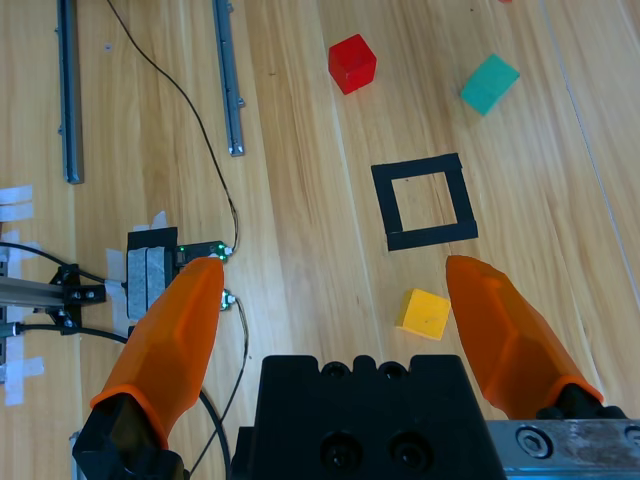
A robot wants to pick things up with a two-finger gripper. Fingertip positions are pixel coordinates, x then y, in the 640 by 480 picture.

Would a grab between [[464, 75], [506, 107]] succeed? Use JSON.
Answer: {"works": true}

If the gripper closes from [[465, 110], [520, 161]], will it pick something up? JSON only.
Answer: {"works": false, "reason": "slips"}

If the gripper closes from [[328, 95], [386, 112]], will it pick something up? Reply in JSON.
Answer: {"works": false, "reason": "slips"}

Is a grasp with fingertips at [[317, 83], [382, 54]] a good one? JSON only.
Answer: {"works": true}

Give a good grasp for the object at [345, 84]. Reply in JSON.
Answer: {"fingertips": [[322, 62], [380, 77]]}

